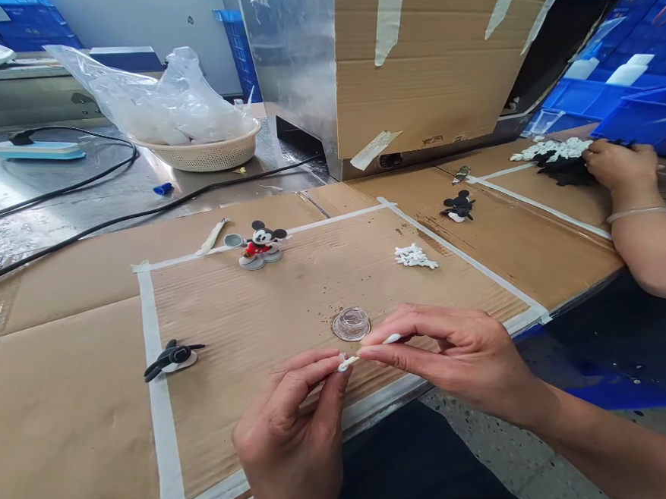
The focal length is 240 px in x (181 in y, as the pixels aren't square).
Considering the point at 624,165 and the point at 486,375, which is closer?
the point at 486,375

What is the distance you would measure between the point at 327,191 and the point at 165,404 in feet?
1.403

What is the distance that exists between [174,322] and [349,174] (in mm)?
432

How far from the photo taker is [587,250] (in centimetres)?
33.6

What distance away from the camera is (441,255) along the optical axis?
32.8cm

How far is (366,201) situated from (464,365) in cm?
35.7

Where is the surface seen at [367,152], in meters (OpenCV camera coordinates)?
(0.061, -0.226, 0.408)

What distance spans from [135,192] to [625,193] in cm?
85.1

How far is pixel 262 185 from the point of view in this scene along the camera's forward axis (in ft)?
1.577

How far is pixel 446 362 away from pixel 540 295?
232mm

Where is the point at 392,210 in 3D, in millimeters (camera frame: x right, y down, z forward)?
(103, -91, 407)

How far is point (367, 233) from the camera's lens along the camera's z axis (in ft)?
1.191

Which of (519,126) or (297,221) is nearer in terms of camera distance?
(297,221)

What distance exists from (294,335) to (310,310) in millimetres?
37

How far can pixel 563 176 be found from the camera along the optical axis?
470 mm

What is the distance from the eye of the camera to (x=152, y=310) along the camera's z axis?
0.911 ft

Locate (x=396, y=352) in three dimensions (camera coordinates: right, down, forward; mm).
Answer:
(41, 87, 154)

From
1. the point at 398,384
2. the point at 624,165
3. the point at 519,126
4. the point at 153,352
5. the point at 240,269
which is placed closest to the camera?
the point at 398,384

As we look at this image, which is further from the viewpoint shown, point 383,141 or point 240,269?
point 383,141

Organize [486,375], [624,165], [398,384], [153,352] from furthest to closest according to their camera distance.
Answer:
1. [624,165]
2. [153,352]
3. [398,384]
4. [486,375]

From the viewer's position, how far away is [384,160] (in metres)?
0.476

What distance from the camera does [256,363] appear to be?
0.755 ft

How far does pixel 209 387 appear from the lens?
219 mm
